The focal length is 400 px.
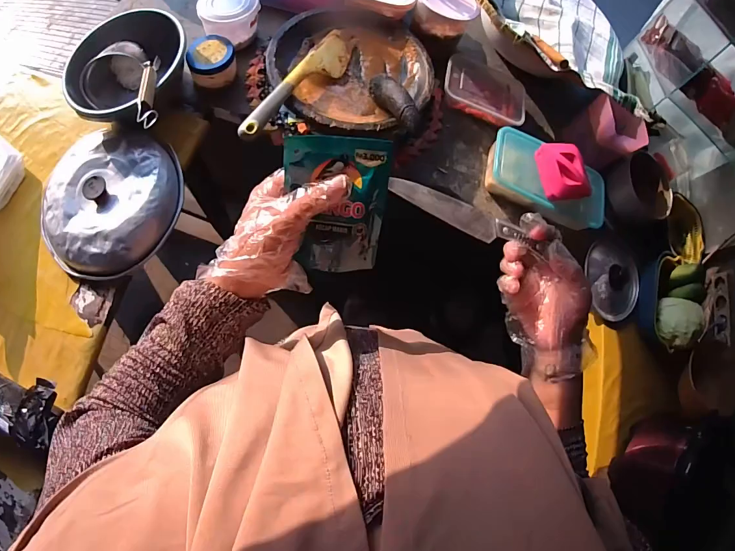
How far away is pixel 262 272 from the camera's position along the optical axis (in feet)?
1.038

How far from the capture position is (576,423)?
372mm

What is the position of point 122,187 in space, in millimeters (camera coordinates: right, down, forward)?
(-398, -146, 556)

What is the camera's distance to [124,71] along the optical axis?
584 millimetres

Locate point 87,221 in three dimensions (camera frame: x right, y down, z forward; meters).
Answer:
(-0.446, -0.088, 0.525)

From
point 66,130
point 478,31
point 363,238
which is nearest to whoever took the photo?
point 363,238

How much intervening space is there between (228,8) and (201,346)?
618 mm

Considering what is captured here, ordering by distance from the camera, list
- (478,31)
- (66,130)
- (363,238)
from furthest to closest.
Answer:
(478,31)
(66,130)
(363,238)

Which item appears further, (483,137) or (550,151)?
(483,137)

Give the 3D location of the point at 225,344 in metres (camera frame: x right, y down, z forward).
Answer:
(-0.120, 0.060, 0.323)

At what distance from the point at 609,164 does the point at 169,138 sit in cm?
90.7

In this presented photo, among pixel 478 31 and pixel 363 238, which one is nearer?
pixel 363 238

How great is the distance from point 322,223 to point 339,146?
6.8 cm

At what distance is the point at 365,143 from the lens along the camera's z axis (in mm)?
322

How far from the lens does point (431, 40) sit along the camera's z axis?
68.1cm

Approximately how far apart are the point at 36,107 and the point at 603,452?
1.412 m

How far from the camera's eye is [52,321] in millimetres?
531

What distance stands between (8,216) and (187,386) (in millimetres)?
648

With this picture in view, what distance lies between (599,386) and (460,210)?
0.557 metres

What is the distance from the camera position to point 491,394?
0.288 meters

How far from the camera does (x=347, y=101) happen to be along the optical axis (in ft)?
2.126

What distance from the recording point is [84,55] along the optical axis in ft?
1.740
